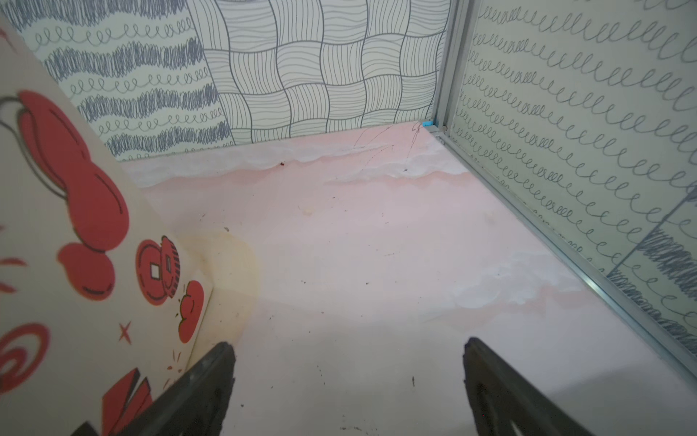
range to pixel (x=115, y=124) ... 382 mm
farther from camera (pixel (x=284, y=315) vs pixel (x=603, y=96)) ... Pixel (x=603, y=96)
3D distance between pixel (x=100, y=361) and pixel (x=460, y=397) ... 187 mm
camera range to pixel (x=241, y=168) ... 352 mm
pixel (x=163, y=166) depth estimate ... 364 mm
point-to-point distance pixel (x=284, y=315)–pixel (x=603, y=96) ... 352 mm
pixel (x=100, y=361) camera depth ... 98 mm
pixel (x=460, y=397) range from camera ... 152 mm
